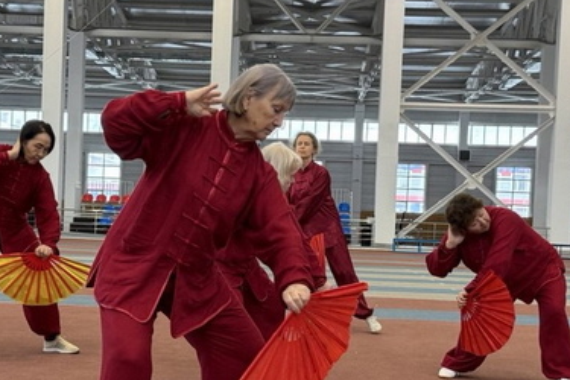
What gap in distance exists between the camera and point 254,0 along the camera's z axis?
34415 mm

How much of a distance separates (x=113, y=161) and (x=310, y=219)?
47.5 meters

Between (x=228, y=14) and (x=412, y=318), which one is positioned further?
(x=228, y=14)

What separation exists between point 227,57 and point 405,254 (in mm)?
7444

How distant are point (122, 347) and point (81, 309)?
22.3 ft

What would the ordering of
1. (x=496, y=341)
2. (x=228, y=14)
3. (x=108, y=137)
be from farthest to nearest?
(x=228, y=14)
(x=496, y=341)
(x=108, y=137)

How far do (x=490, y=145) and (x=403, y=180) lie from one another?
510 cm

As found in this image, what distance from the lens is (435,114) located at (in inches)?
2130

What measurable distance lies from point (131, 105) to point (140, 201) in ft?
1.40

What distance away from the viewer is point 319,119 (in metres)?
54.8

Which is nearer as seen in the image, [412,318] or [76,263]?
[76,263]

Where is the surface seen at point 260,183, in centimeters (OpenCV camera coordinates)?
(-10, -3, 394)

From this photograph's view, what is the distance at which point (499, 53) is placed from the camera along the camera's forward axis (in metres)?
26.1

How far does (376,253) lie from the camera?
25708 mm

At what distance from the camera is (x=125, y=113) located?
3.58 meters

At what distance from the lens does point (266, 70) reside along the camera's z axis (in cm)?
375

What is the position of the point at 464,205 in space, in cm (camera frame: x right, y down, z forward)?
(119, 11, 639)

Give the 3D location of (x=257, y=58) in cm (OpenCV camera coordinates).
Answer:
(-120, -567, 4141)

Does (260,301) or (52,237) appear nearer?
(260,301)

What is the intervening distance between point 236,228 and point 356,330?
549 cm

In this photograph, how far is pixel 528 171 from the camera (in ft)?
178

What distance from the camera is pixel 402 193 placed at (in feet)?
178

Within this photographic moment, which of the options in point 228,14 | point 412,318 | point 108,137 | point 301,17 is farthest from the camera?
point 301,17
